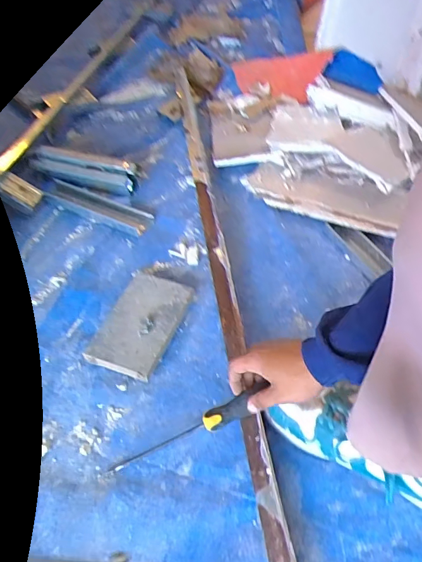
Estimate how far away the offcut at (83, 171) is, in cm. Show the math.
Edge pixels: (30, 156), (136, 183)
True size across the view ≈ 21.4 cm
Size in pixels = √((136 - 30)² + (183 - 156)²) = 109 px
Focal length ≈ 450 px
Depth = focal length × true size / size in pixels = 450 × 21.4 / 109 = 88.3 cm
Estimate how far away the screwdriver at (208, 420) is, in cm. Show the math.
Edge pixels: (115, 471), (268, 382)
True size across the view ≈ 23.1 cm
Size in pixels = √((268 - 115)² + (471 - 382)²) = 177 px
Depth = focal length × true size / size in pixels = 450 × 23.1 / 177 = 58.7 cm
